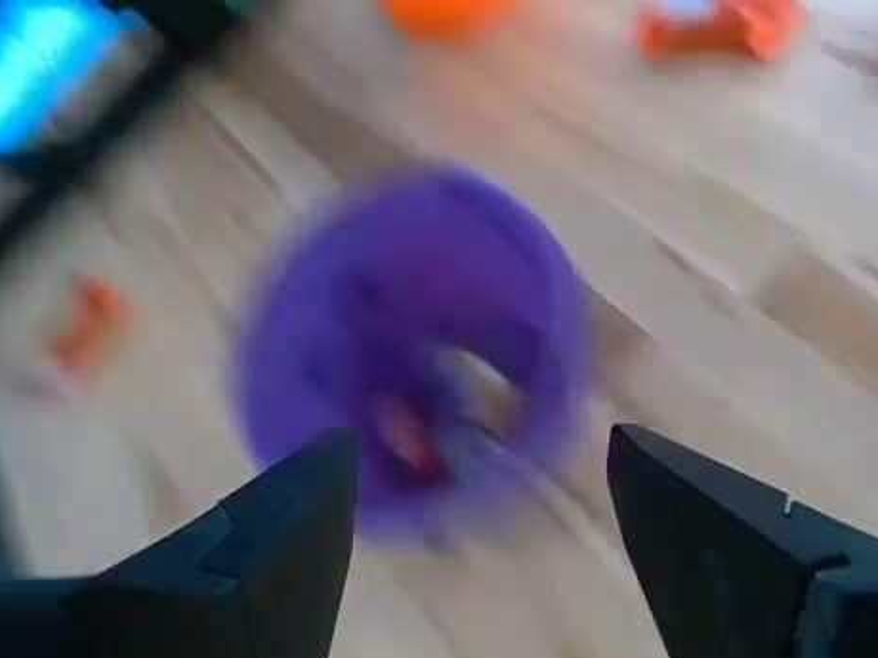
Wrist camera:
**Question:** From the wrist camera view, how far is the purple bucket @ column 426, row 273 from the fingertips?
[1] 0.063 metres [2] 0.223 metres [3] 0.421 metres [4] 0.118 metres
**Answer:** [2] 0.223 metres

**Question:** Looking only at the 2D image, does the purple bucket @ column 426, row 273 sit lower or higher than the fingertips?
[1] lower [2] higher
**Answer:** [2] higher

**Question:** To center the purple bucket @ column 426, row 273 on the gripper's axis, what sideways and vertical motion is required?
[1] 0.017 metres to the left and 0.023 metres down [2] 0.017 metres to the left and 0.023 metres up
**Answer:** [1] 0.017 metres to the left and 0.023 metres down

